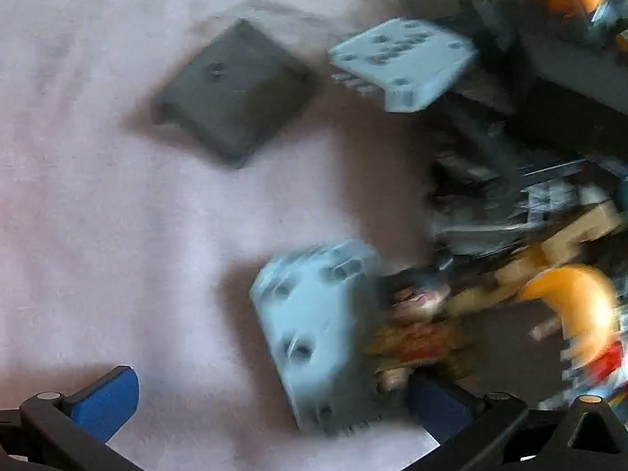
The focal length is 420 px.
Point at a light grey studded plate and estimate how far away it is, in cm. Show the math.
Location: (314, 328)
Endpoints: (307, 248), (349, 430)
Size in the image = sqrt((349 - 307)^2 + (430 - 248)^2) = 187 px
Physical size ≈ 6.8 cm
Distance = focal length * physical size / size in the image = 420 * 6.8 / 187 = 15.3 cm
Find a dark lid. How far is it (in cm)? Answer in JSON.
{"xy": [233, 92], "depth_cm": 17.3}
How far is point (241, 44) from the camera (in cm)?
17.4
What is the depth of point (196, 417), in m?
0.15
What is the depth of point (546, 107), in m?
0.12
